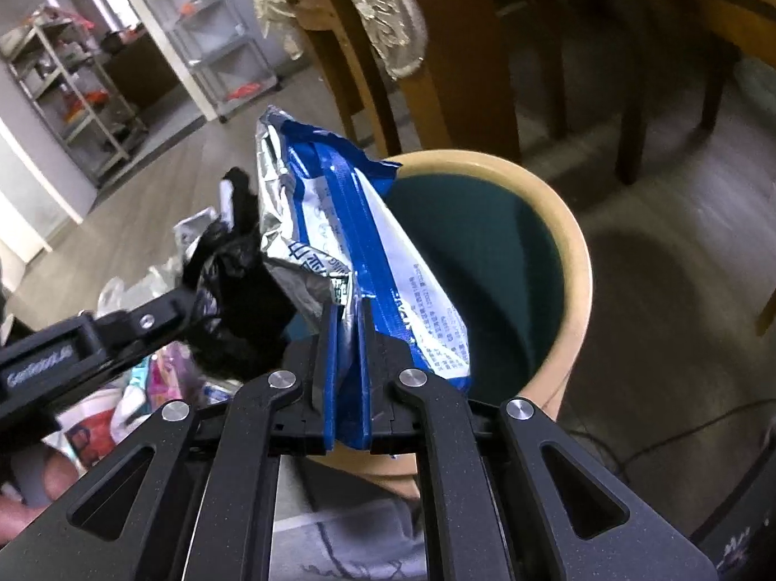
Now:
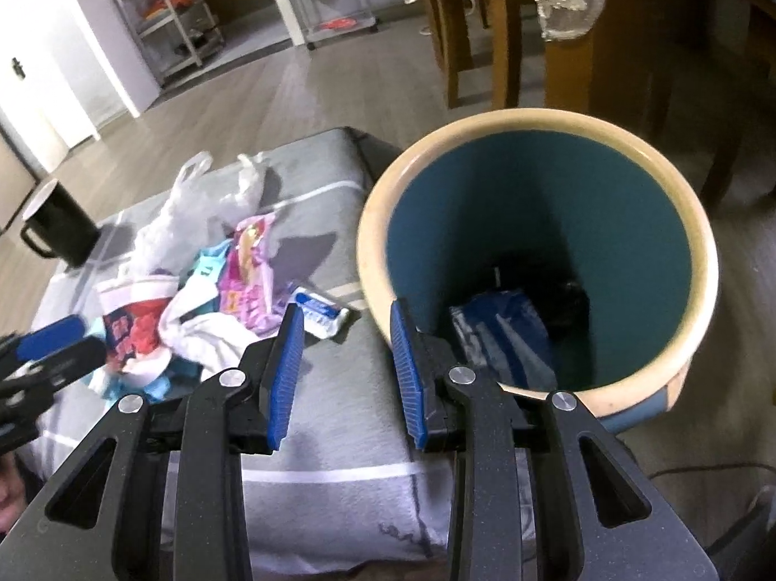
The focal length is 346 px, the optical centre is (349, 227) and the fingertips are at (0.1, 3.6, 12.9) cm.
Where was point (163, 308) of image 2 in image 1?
[111, 417]
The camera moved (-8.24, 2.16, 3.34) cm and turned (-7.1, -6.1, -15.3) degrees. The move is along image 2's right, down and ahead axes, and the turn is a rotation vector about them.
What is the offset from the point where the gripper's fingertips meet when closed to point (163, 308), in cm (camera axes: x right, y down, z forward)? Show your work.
In image 1: (111, 417)
Lens distortion: too large to triangulate
Estimated depth ~ 22.5 cm
Right of the camera ~ -13.8 cm
Down from the camera ~ 6.0 cm
Offset = (right, down, depth) - fingertips = (-13.8, 6.0, 22.5) - (0.1, 3.6, 12.9) = (-13.9, 2.4, 9.6) cm
Would closing now pinch that exact spot? no
